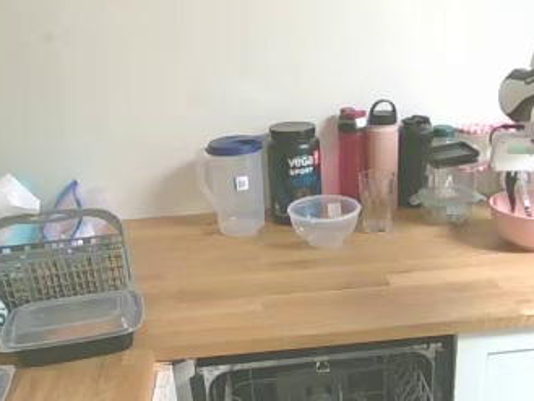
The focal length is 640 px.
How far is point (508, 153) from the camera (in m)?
1.319
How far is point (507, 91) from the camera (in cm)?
116.3
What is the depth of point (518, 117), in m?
1.160
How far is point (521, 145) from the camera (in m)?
1.307
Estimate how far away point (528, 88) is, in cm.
111.1
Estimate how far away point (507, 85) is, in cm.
116.6
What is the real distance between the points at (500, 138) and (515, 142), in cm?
3.0
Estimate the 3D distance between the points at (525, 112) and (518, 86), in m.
0.047
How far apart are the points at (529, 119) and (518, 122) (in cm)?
2.0
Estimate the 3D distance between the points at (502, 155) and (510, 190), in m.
0.084
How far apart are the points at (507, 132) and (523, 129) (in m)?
0.033
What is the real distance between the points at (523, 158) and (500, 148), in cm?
5.1
